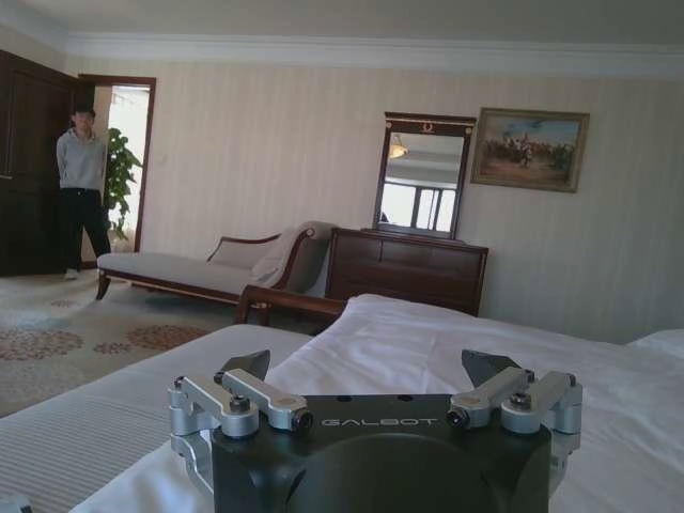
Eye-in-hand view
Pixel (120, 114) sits 4.41 m from the camera.
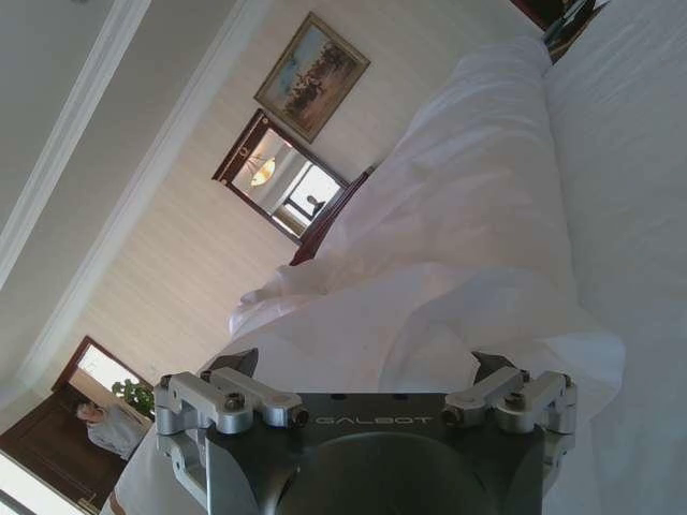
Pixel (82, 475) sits 4.30 m from the camera.
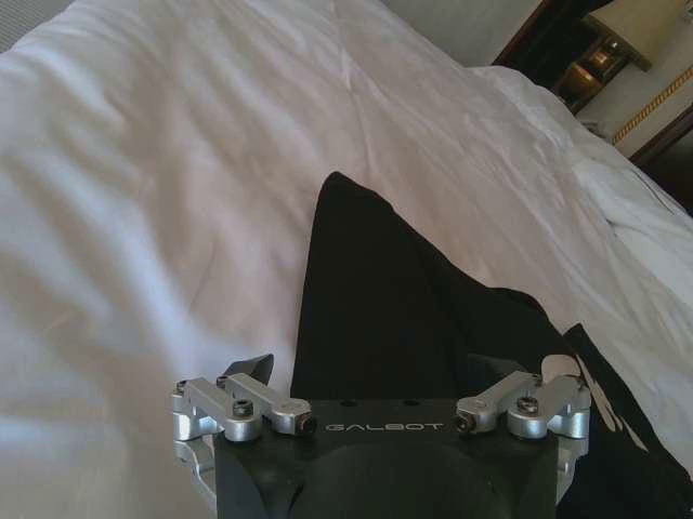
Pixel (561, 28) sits 3.11 m from the camera.
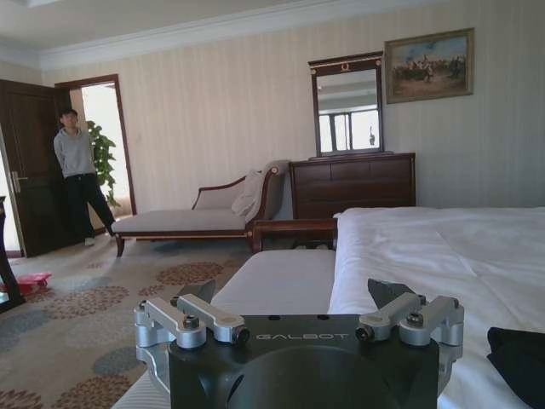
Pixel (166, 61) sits 3.90 m from the camera.
